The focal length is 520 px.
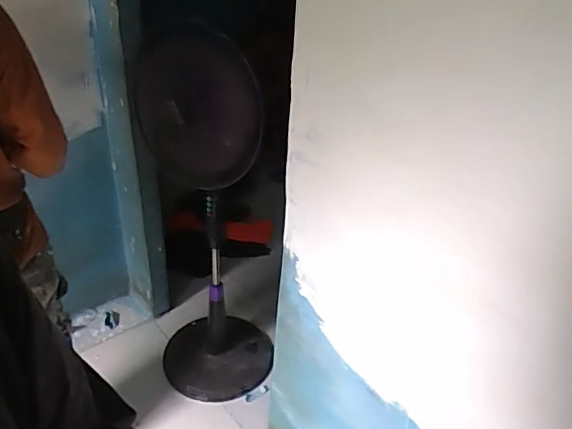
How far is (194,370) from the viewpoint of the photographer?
188.2cm

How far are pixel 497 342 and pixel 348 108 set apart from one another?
44.8 centimetres

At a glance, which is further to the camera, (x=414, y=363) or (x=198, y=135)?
(x=198, y=135)

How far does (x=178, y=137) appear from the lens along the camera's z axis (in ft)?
5.51

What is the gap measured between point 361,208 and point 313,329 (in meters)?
0.34

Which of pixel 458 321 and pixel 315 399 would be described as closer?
pixel 458 321

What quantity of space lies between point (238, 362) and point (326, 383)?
77.4 cm

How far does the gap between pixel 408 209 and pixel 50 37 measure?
1224 mm

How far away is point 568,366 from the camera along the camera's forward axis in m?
0.73

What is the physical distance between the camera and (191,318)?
2.07 metres

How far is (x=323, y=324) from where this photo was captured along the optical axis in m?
1.14

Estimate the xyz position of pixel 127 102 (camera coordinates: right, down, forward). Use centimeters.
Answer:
(-51.0, -36.2, 165.9)

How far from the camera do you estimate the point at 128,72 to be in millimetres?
1608

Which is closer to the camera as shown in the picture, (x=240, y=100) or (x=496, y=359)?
(x=496, y=359)

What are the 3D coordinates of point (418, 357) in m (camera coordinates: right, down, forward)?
(0.250, 0.271, 0.975)

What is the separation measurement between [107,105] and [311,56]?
1.03m

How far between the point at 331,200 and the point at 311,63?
0.28 meters

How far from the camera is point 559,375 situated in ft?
2.45

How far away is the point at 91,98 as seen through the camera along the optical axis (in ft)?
5.49

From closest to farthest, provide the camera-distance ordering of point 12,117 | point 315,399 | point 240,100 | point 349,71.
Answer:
point 349,71 → point 12,117 → point 315,399 → point 240,100

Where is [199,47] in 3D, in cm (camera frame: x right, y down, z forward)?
(-24.4, -47.3, 145.7)

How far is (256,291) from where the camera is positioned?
2.18 metres

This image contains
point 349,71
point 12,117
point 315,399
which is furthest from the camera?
point 315,399
